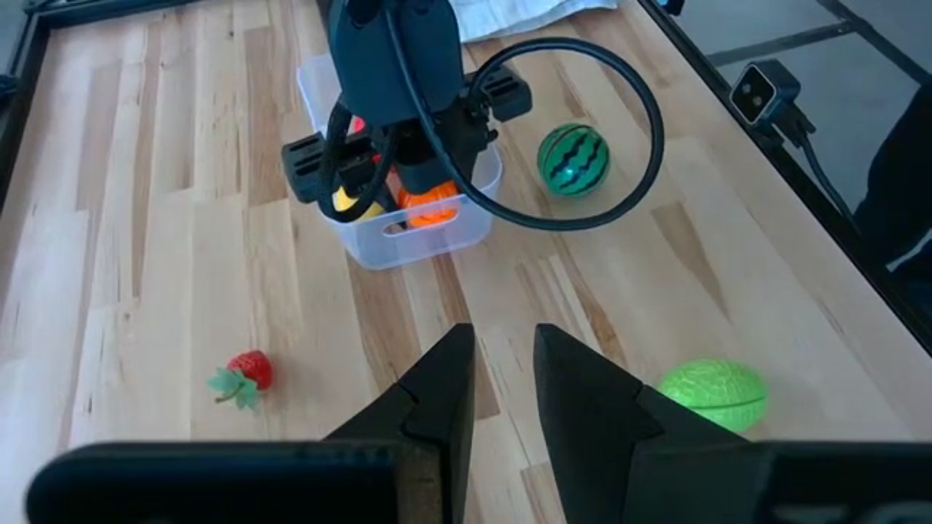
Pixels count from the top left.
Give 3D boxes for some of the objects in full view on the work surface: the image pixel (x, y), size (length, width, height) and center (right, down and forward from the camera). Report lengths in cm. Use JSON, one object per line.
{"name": "red toy strawberry", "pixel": [251, 373], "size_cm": [4.2, 2.8, 3.1], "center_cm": [-15.9, 8.8, 34.5]}

